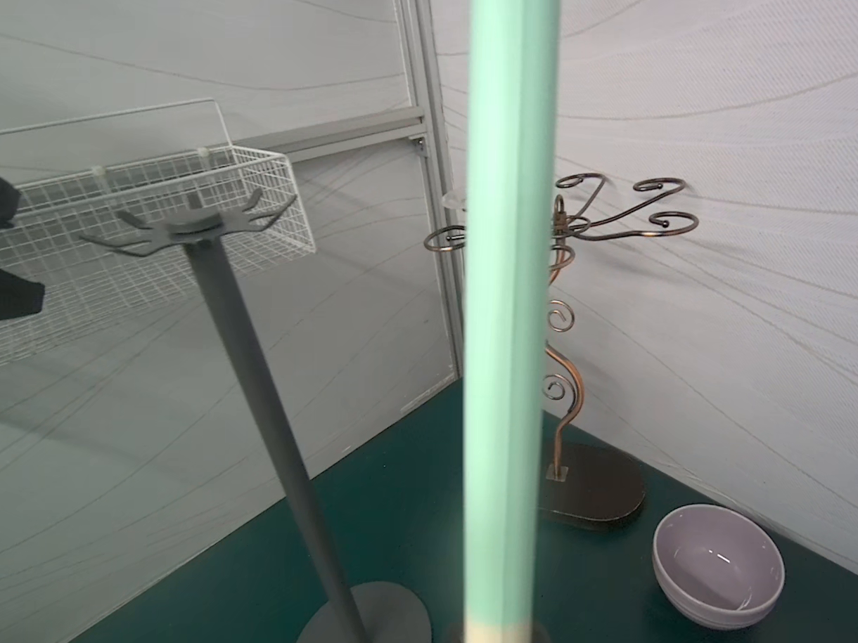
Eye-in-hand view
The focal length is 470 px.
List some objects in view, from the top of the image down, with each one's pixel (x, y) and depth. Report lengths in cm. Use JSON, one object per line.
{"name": "bronze scroll stand", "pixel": [591, 487], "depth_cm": 61.4}
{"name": "pink bowl", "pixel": [716, 566], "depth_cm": 50.0}

